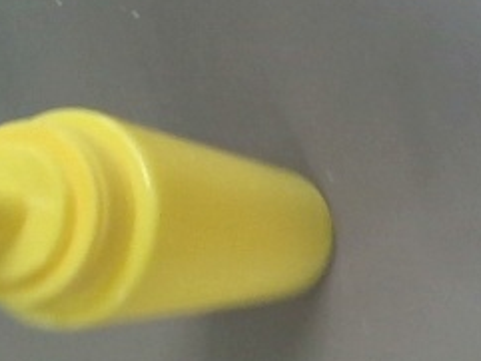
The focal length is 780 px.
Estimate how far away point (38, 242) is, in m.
0.145
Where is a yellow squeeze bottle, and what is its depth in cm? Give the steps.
Location: (78, 218)
Endpoints: (50, 112), (50, 328)
Span in pixels = 328 - 112 = 216 px
Physical span ≈ 4.4 cm
Depth = focal length * physical span / span in pixels = 780 * 4.4 / 216 = 15.9 cm
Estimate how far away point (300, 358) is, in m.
0.282
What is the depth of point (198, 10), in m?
0.317
